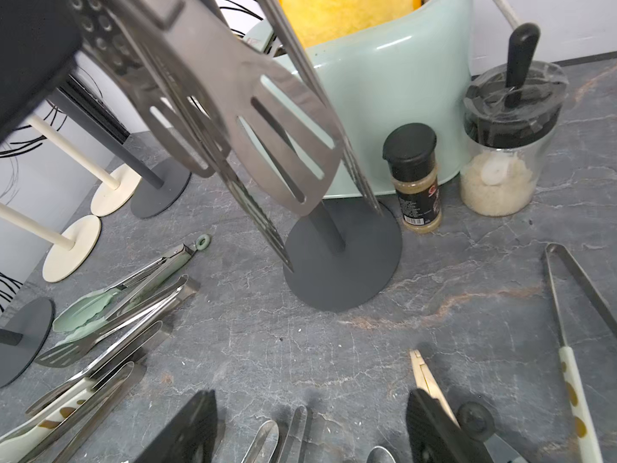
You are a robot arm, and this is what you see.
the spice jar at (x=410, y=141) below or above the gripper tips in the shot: Above.
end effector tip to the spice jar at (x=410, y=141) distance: 0.20 m.
